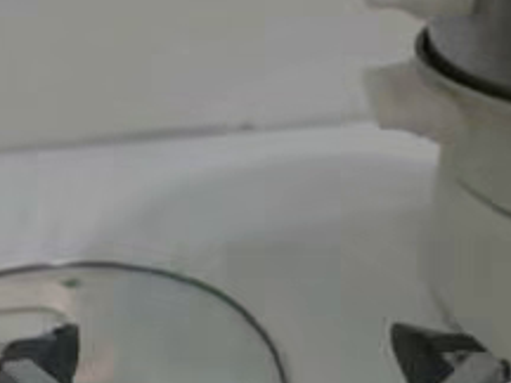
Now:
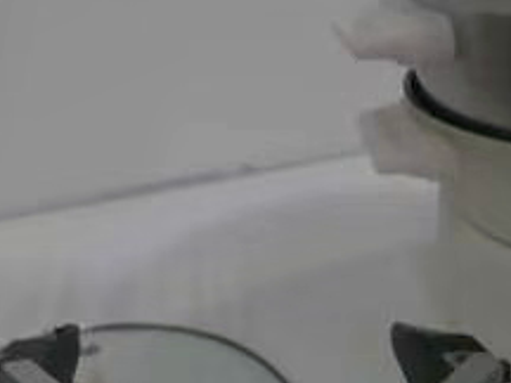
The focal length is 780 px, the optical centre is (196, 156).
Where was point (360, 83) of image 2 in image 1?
[370, 44]
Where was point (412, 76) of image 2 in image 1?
[425, 35]
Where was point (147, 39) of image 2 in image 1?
out of view
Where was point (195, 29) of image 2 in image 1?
out of view
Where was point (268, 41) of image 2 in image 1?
out of view
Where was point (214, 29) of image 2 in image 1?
out of view
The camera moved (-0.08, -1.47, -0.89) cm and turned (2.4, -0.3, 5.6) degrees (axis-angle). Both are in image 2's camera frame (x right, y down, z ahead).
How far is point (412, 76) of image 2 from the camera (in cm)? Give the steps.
Same point in image 1: (425, 35)
Lens distortion: small
With the camera's turn undone = (425, 35) rotated by (-2.4, 0.3, -5.6) degrees = (417, 46)
Shift in y = 46 - 76 = -30 px
Pixels from centre = 46 - 156 = -110 px
Depth = (focal length × move down - pixels from centre × move ahead) / shift = (780 × (-1.47) - (-110) × (-0.89)) / (-30) = (-1146.6 - 97.9) / (-30) = -1244.5 / (-30) = 41.5 cm
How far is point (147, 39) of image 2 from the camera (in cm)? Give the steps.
Same point in image 1: out of view, so can't triangulate
Estimated depth ≈ 71.5 cm
